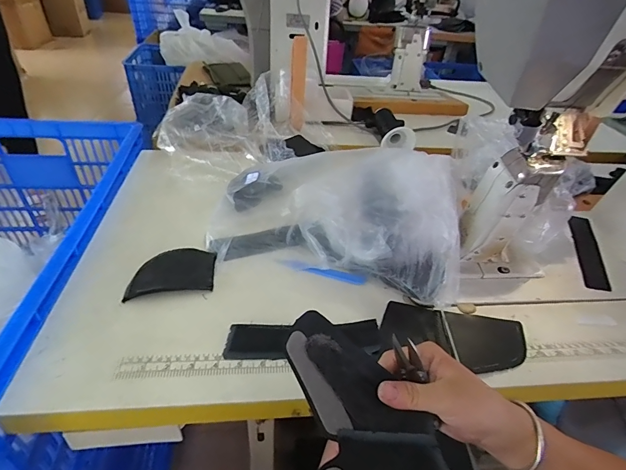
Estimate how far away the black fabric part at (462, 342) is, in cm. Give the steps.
Opposite edges: (379, 328), (527, 352)
Physical size ≈ 18.5 cm
Apparent size = √((527 - 379)² + (352 - 328)²) = 150 px
Focal length ≈ 370 px
Depth = focal length · physical size / apparent size = 370 · 18.5 / 150 = 45.6 cm
